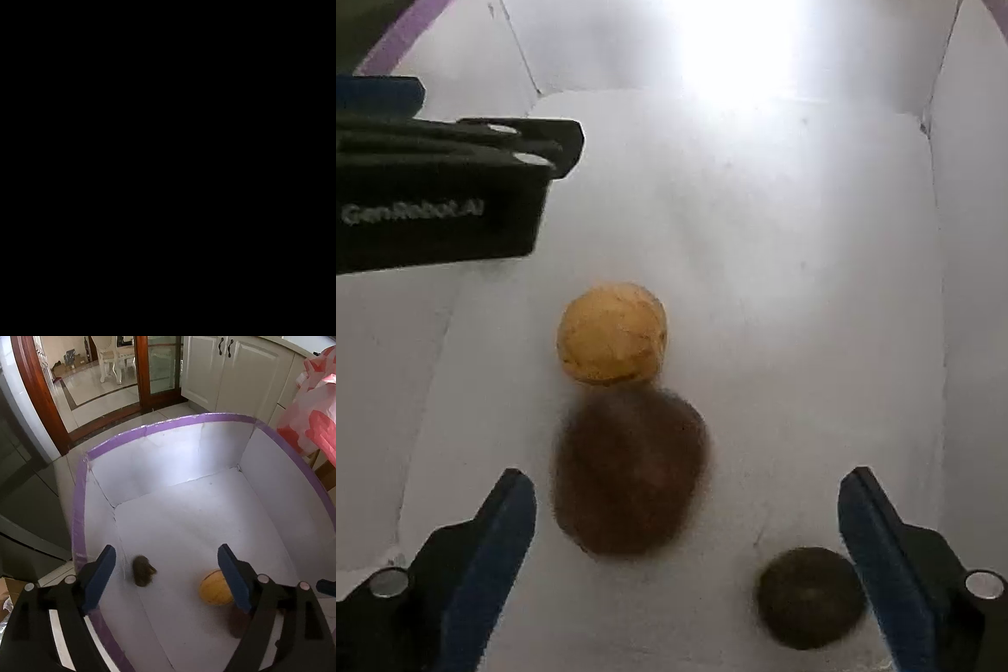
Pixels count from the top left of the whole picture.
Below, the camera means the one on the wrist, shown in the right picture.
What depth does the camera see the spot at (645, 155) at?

The depth is 27.5 centimeters.

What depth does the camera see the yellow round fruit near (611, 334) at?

The depth is 19.5 centimeters.

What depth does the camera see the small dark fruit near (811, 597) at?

The depth is 17.5 centimeters.

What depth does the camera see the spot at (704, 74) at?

The depth is 27.6 centimeters.

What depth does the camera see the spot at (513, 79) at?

The depth is 27.3 centimeters.

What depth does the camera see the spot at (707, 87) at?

The depth is 28.5 centimeters.

